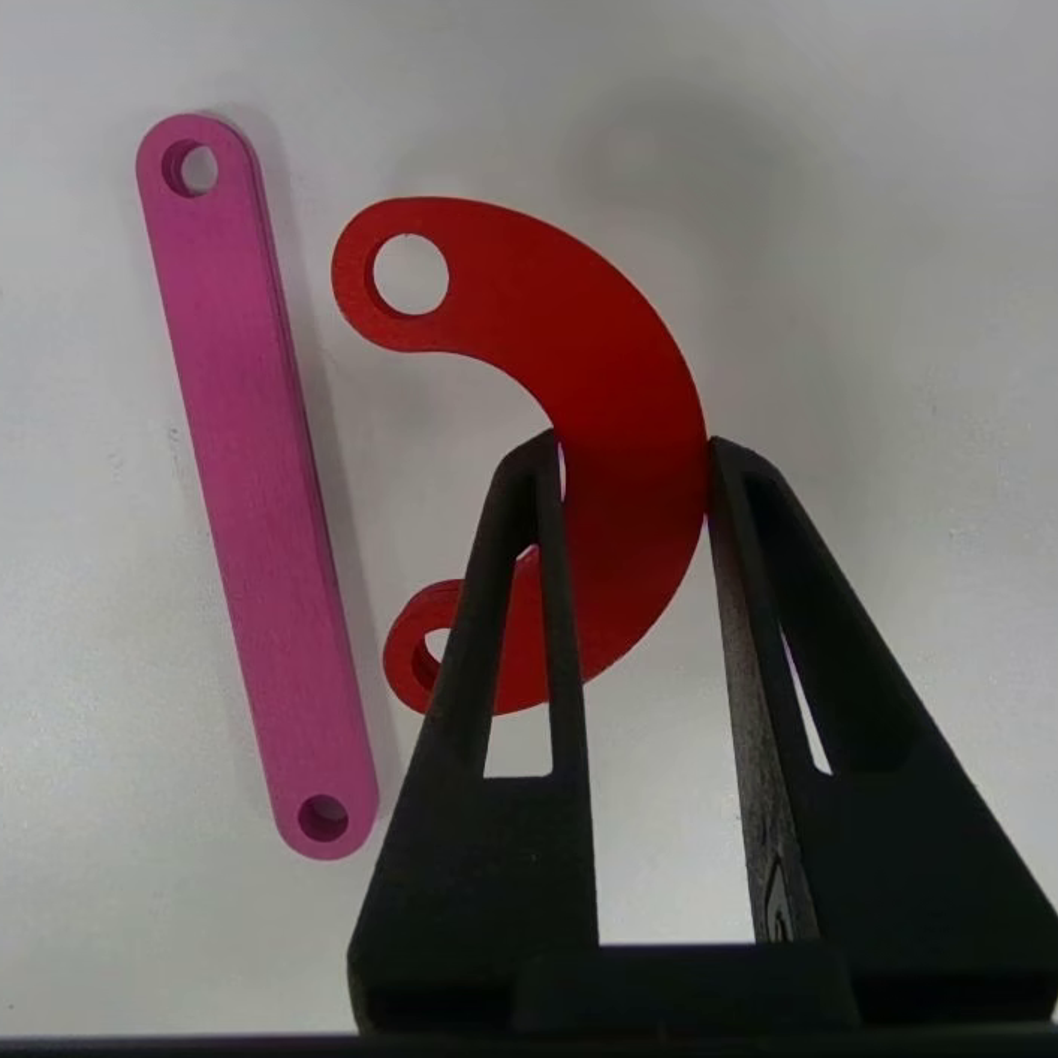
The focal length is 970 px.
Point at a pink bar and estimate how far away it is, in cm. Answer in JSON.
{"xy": [258, 488], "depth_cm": 16.4}
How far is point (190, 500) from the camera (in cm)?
17.1
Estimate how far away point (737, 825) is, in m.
0.180
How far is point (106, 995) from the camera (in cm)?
18.8
